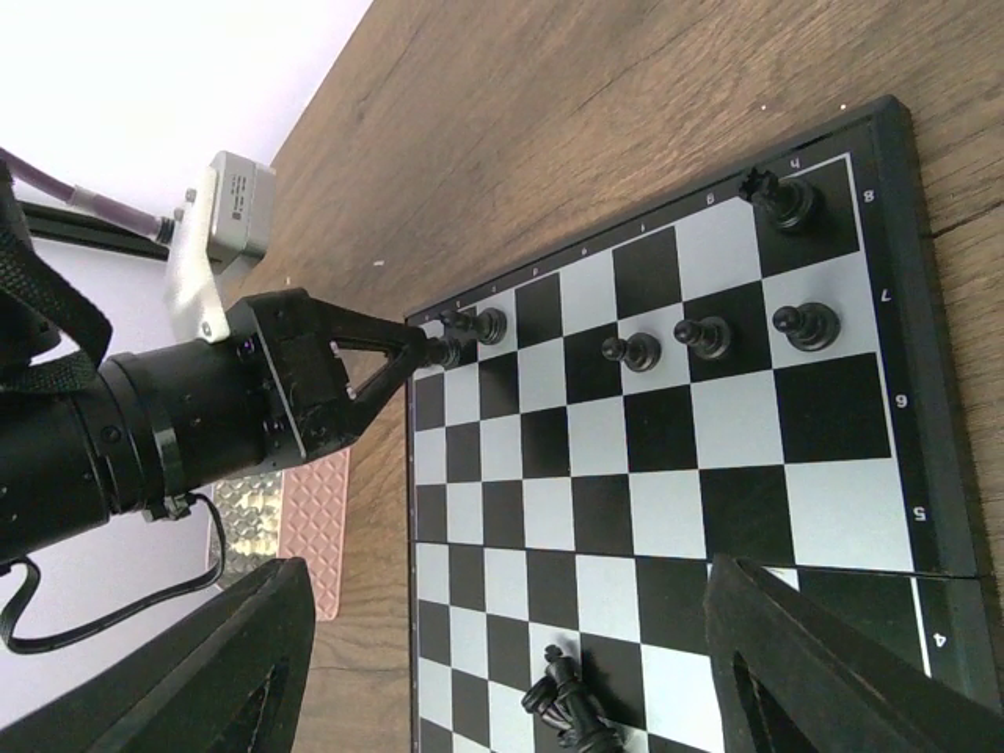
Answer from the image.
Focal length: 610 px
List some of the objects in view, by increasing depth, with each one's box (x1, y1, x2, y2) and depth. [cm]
1. black and white chessboard: [408, 99, 999, 753]; 21.1 cm
2. pink rectangular tray: [278, 449, 350, 621]; 44.8 cm

